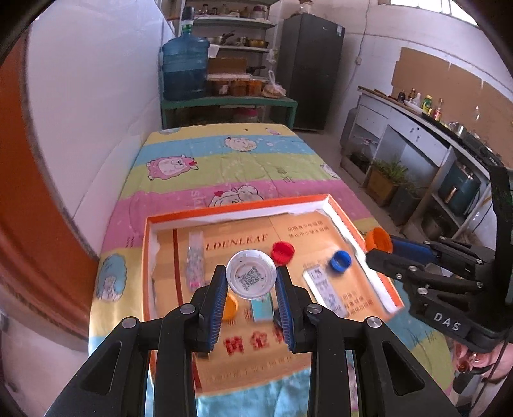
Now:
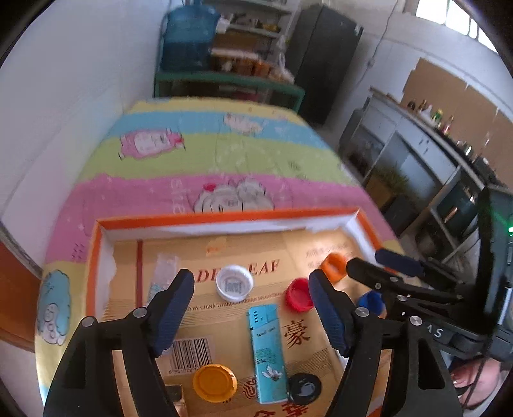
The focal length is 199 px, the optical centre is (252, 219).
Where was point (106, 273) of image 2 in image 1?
[153, 249]
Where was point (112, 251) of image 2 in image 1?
[156, 236]
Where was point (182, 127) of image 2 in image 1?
[194, 152]
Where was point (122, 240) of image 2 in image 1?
[163, 229]
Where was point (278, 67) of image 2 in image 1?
[269, 83]
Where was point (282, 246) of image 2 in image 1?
[270, 225]
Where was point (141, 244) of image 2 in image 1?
[176, 230]
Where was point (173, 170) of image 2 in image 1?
[191, 184]
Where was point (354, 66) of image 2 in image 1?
[343, 67]
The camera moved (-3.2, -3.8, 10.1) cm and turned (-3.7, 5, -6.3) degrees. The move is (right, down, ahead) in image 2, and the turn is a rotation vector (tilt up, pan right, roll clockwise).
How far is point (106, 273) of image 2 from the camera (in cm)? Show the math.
Same point in image 1: (153, 249)
Lens distortion: too large to triangulate
Depth by eye ~ 13.5 cm
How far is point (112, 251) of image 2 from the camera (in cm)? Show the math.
Same point in image 1: (156, 236)
Lens distortion: too large to triangulate
Depth by eye ~ 15.3 cm
